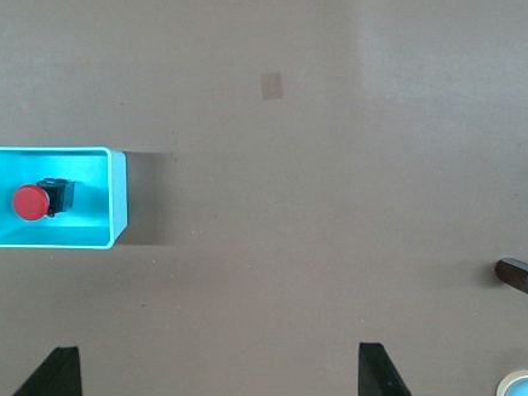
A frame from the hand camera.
**Question:** Looking at the picture, what's the actual width of the red button? Report lengths in inches.
**Answer:** About 1.5 inches.

**Question:** Where along the depth axis is the blue bin, counting from the camera? Report lengths in inches.
**Answer:** About 22.4 inches.

